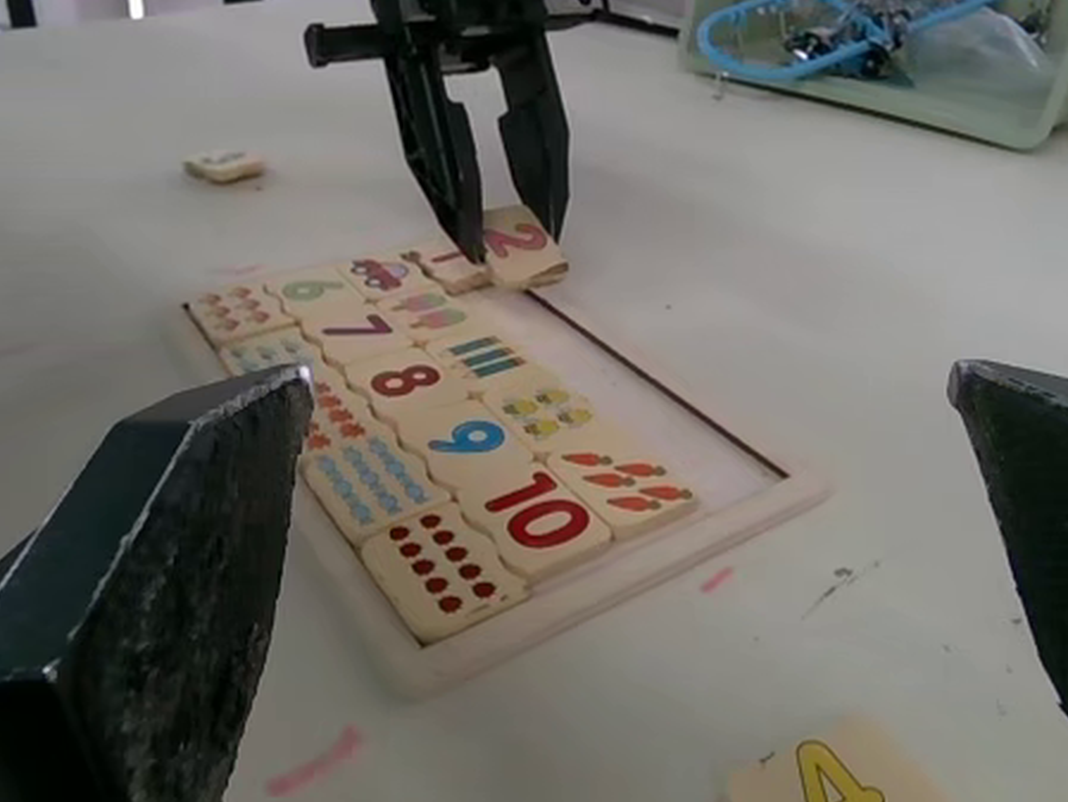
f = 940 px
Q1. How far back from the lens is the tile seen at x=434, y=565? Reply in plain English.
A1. 22.1 cm.

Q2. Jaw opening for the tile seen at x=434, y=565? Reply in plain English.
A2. About 2.8 cm, judging by the image.

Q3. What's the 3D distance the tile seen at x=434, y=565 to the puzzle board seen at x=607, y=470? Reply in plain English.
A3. Around 5.7 cm.

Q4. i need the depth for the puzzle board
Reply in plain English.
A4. The puzzle board sits about 25.4 cm away.

